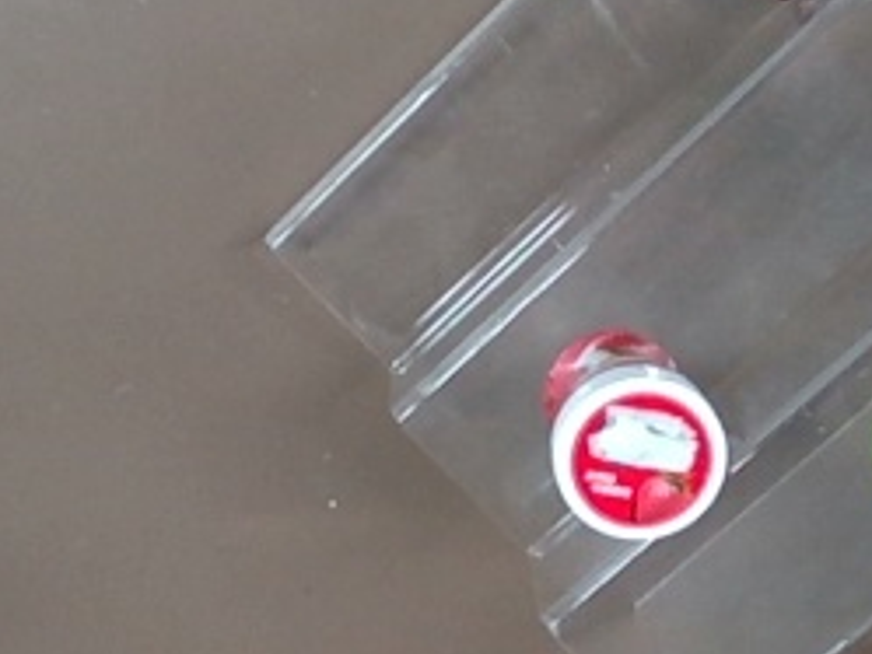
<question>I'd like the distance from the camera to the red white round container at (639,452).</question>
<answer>385mm.</answer>
